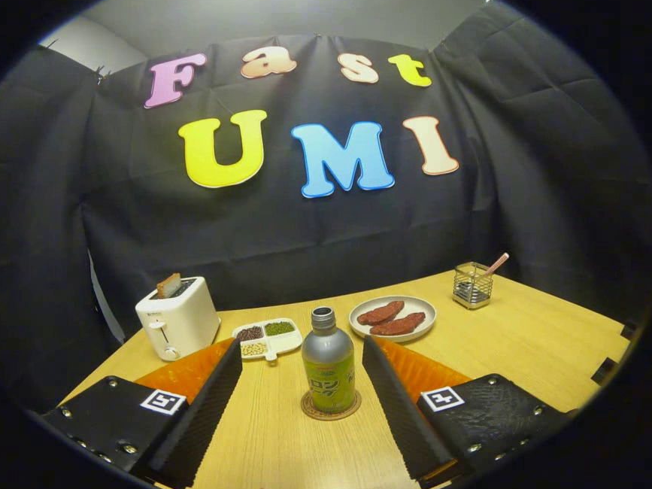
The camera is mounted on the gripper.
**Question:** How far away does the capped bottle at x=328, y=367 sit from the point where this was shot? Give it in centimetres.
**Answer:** 22.0

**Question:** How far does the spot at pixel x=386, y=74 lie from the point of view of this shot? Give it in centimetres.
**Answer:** 70.1

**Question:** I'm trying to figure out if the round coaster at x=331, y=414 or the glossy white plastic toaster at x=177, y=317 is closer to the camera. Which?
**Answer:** round coaster

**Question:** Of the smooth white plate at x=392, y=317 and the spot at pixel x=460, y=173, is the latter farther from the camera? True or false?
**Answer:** True.

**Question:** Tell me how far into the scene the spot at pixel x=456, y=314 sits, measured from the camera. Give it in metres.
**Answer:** 0.467

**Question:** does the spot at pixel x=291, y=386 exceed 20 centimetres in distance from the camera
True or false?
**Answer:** True.

